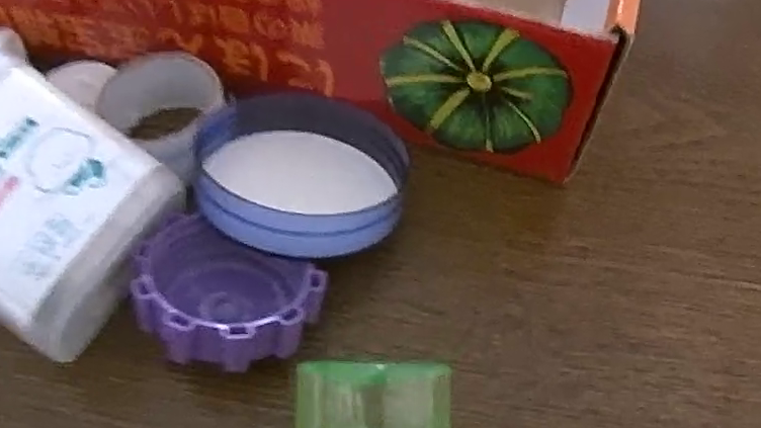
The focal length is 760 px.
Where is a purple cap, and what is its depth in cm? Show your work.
Pixel: (229, 303)
Endpoints: (133, 267), (302, 338)
Apparent size = sqrt((302 - 133)**2 + (338 - 267)**2) = 183 px
Physical size ~ 5.2 cm
Distance = focal length * physical size / apparent size = 760 * 5.2 / 183 = 21.6 cm
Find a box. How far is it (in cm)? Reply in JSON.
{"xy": [208, 9], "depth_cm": 22.8}
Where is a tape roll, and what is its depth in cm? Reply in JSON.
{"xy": [163, 90], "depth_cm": 25.7}
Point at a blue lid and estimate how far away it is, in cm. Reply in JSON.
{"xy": [302, 186], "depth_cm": 23.9}
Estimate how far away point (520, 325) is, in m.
0.229
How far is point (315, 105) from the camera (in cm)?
24.7
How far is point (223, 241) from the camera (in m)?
0.213
